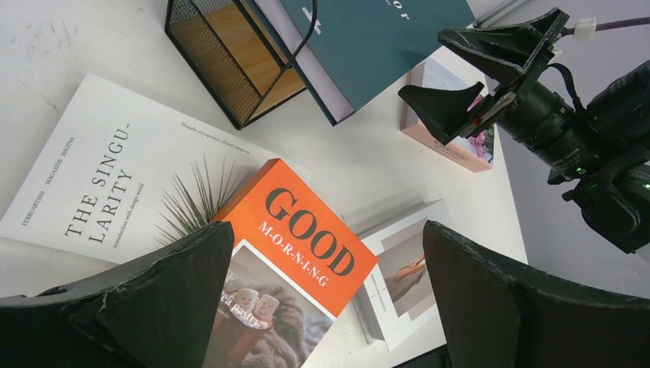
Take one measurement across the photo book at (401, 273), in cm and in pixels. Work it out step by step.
Physical span ≈ 19.9 cm
Edge pixels: (396, 346), (407, 211)
Span in the image = sqrt((407 - 396)^2 + (346 - 211)^2) = 135 px
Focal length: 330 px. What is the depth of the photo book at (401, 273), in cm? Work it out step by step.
Depth = focal length * physical span / span in the image = 330 * 19.9 / 135 = 48.6 cm
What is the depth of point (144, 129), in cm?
34.9
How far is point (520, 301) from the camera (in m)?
0.072
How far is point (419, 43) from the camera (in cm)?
34.6
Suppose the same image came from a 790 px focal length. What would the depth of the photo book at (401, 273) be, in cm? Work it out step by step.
Depth = focal length * physical span / span in the image = 790 * 19.9 / 135 = 116.5 cm
